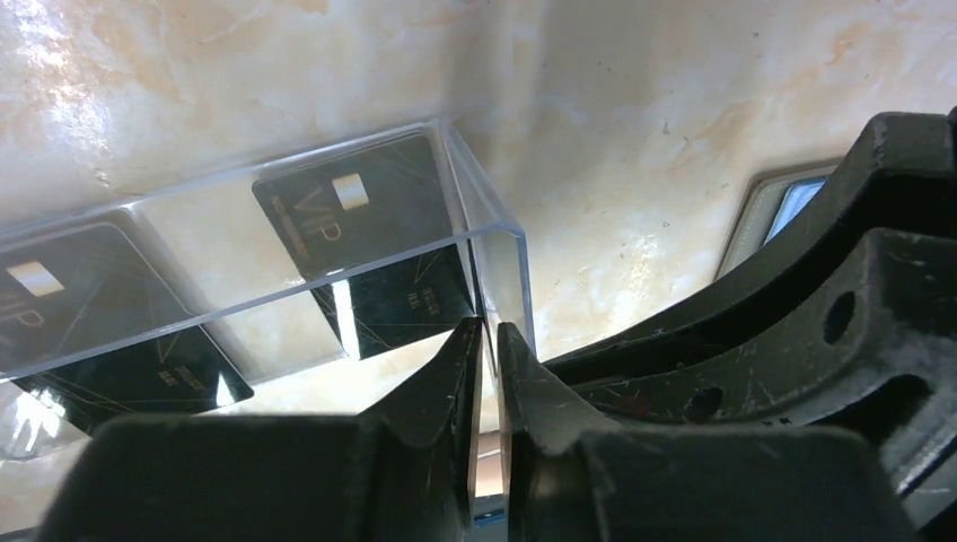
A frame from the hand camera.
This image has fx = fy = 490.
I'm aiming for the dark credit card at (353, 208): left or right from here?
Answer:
left
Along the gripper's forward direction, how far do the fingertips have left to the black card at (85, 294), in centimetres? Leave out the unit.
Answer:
0.8
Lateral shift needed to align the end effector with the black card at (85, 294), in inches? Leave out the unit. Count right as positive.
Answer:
-4.9
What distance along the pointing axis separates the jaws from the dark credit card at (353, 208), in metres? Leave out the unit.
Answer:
0.033
